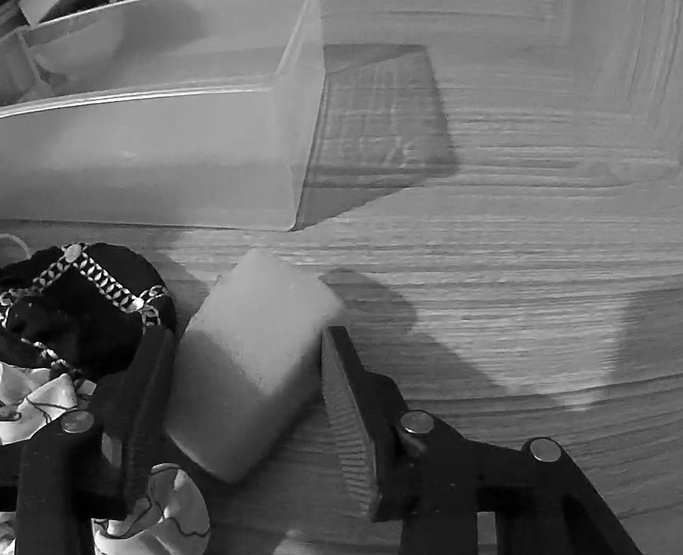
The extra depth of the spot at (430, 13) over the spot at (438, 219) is 17.3 centimeters.
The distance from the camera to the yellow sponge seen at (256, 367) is 11.1 centimeters.
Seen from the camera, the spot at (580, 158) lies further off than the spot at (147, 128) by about 6.5 centimeters.
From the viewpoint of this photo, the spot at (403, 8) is 35.7 centimeters away.
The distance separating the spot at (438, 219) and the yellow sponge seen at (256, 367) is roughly 10.9 centimeters.
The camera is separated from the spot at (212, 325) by 11.5 centimeters.
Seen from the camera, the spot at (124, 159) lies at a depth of 15.9 centimeters.
